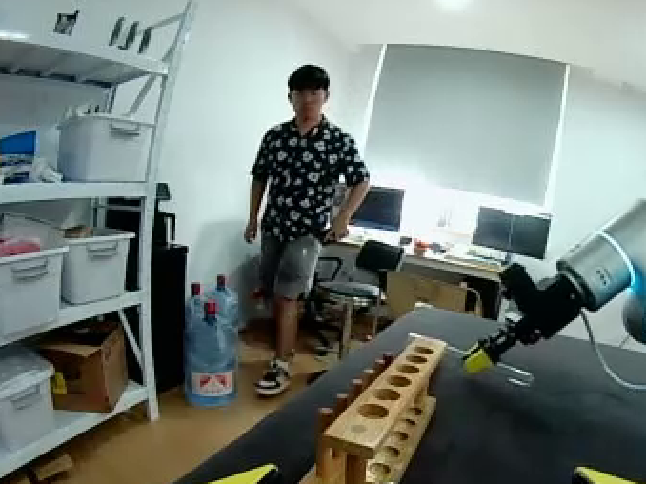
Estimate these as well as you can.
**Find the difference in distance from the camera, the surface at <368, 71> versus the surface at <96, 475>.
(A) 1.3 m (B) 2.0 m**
(B) 2.0 m

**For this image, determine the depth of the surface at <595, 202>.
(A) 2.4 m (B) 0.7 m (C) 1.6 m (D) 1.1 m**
(A) 2.4 m

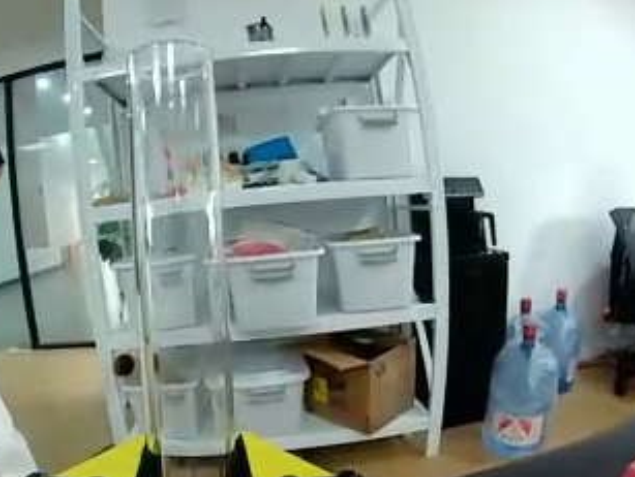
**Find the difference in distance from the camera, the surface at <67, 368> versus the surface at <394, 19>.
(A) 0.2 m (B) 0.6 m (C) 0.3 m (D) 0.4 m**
(B) 0.6 m

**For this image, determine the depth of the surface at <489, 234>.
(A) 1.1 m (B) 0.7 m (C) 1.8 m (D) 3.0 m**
(C) 1.8 m

